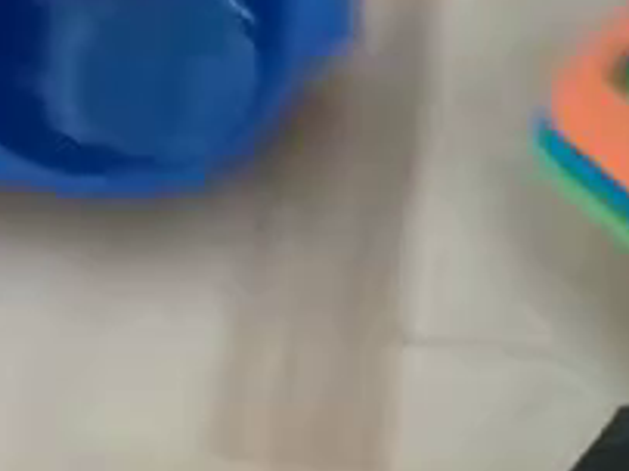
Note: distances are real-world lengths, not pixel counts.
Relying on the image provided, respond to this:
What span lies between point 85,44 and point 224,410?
0.198 feet

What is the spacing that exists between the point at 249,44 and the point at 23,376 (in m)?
0.061

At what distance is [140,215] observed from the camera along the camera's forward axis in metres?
0.169

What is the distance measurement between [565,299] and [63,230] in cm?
7.9

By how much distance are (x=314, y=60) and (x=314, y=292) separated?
0.121 feet

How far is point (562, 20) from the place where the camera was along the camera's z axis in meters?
0.169

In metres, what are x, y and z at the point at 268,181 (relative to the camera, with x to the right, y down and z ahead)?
(-0.006, -0.009, 0.168)

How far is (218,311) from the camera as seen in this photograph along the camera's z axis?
0.536 ft

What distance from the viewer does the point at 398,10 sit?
17.3 centimetres

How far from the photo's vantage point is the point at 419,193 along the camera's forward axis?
0.164 m

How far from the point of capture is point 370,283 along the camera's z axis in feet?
0.529

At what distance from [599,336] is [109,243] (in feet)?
0.256

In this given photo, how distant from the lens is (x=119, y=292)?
0.166m

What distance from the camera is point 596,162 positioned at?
12.5cm

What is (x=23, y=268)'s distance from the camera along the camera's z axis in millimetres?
169

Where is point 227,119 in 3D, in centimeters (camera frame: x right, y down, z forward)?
(-1.2, -1.7, 15.8)

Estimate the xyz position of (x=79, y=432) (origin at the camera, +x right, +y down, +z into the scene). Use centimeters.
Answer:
(-3.4, 3.0, 16.1)

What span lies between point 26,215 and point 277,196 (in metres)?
0.038
